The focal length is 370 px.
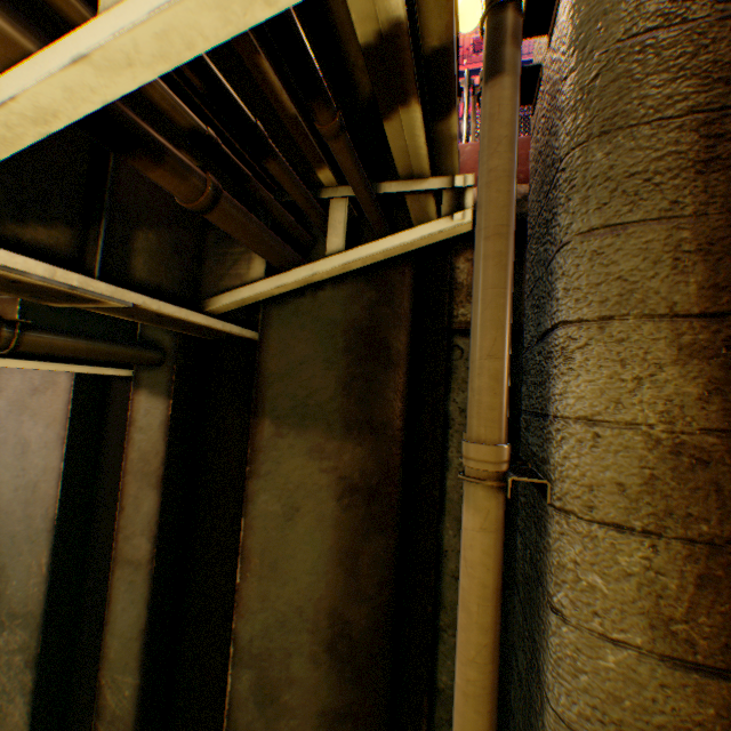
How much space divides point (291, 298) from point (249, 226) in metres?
1.13

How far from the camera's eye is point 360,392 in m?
3.19

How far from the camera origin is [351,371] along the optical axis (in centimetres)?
323

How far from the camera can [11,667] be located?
12.9 feet

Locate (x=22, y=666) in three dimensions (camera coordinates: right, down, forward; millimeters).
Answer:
(-3666, 3215, 3904)

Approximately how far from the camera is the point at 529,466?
85.5 inches

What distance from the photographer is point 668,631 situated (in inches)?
50.9

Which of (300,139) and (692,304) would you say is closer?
(692,304)

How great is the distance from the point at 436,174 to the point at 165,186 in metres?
2.11

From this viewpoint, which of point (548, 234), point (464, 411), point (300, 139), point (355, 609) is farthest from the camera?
point (464, 411)

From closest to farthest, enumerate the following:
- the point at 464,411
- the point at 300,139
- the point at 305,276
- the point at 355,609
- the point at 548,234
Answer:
the point at 548,234 → the point at 300,139 → the point at 305,276 → the point at 355,609 → the point at 464,411

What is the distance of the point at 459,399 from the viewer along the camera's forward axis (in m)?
3.81

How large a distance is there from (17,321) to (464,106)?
5.22 meters

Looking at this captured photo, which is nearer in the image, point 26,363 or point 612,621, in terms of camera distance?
point 612,621

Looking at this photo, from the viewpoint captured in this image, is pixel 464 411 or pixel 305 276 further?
pixel 464 411

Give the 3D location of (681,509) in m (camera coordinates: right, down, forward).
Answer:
(1.13, 0.52, 1.31)

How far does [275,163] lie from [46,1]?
1057 mm

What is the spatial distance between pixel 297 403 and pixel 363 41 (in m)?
2.55

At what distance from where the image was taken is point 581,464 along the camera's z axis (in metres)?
1.49

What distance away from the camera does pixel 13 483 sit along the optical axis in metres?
4.18

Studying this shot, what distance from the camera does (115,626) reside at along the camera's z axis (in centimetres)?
362

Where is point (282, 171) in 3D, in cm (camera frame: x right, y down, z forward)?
(-51, -118, 223)

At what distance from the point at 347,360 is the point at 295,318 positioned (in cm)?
66
